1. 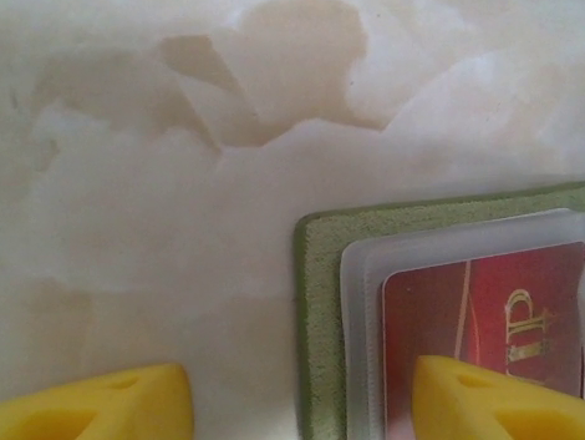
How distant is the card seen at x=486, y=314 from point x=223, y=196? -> Around 0.064 meters
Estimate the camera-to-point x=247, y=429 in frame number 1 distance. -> Around 0.100 meters
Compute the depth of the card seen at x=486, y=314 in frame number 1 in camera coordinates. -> Around 0.110 meters
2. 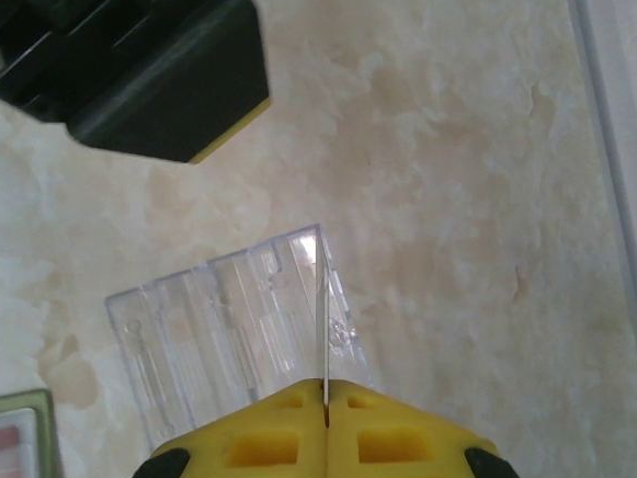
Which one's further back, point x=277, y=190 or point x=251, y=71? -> Point x=277, y=190
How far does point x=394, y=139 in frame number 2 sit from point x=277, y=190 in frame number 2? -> Around 0.097 meters
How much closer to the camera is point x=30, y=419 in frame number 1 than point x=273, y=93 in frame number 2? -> 0.218 meters
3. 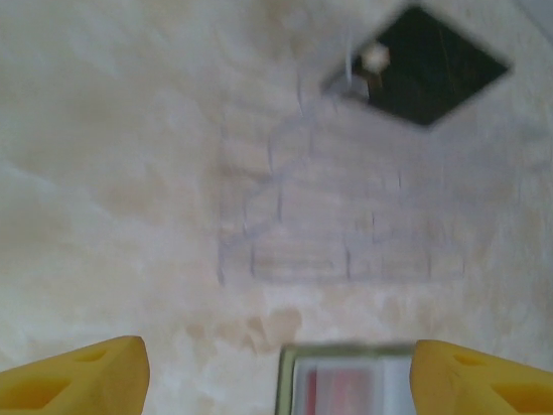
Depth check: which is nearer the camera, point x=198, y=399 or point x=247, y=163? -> Point x=198, y=399
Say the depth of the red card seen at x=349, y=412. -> Around 0.252 meters
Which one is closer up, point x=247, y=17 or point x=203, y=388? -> Point x=203, y=388
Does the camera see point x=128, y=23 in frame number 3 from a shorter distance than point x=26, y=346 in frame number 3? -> No
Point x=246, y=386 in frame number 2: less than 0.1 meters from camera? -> No
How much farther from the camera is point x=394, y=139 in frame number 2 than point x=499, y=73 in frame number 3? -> 0.122 meters
